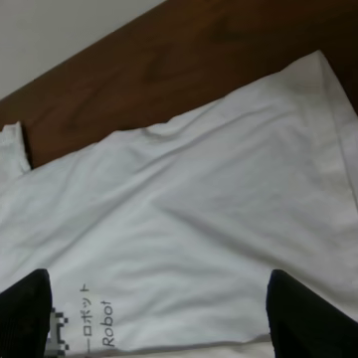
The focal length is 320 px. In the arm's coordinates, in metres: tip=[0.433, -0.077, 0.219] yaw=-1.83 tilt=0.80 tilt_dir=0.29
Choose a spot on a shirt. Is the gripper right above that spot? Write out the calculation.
Shirt: at (191, 189)
Spot straight below the gripper: (278, 269)
Gap right in the image ≈ -0.082 m
Gap up in the image ≈ 0.080 m
Image right, in the arm's axes = (cos(yaw), sin(yaw)) = (cos(-1.83), sin(-1.83)) = (-0.256, -0.967)
Image up, in the arm's axes = (-sin(yaw), cos(yaw)) = (0.967, -0.256)
Move = gap right * image right + gap up * image up = -0.082 * (-0.256, -0.967) + 0.080 * (0.967, -0.256) = (0.098, 0.059) m
Goal = tip + move = (0.433, -0.077) + (0.098, 0.059) = (0.531, -0.018) m
Length of the move = sqrt(0.098^2 + 0.059^2) = 0.114 m
Lined up (within 0.02 m)? 0.114 >= 0.02, so no
